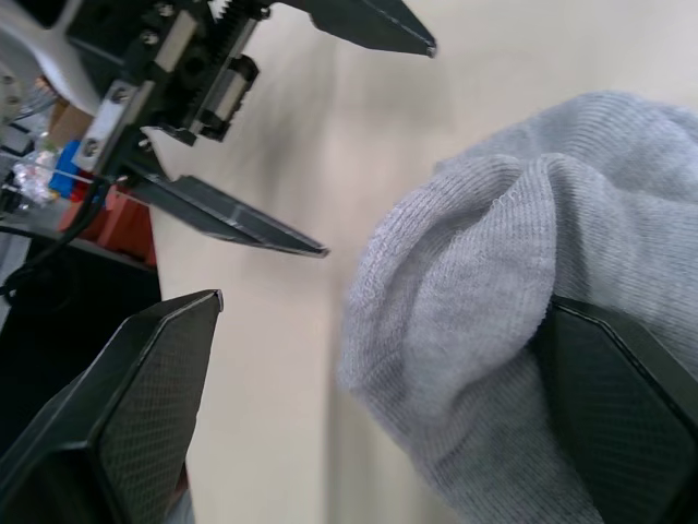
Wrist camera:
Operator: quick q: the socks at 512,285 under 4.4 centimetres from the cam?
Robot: No.
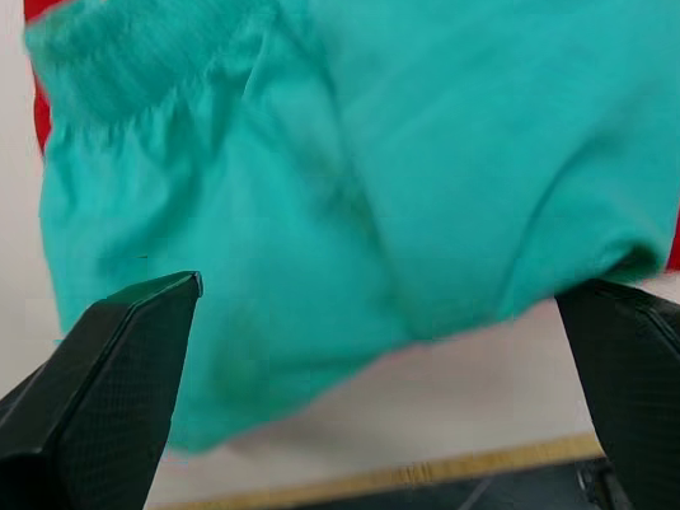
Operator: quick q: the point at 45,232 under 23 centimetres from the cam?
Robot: Yes.
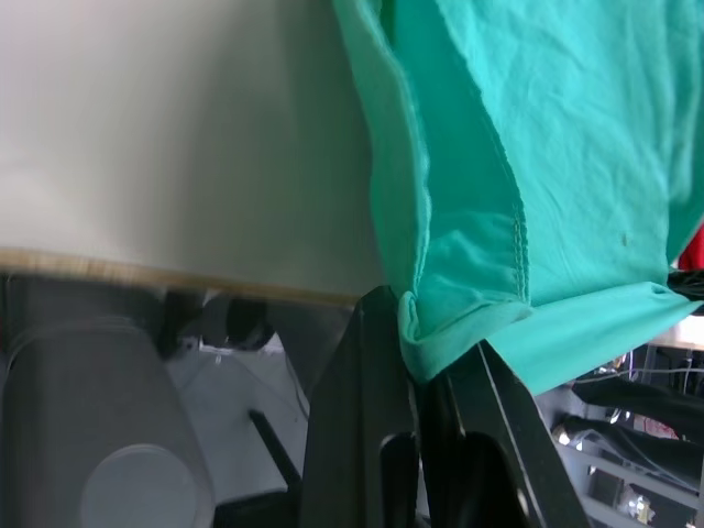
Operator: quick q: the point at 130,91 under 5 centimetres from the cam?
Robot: No.
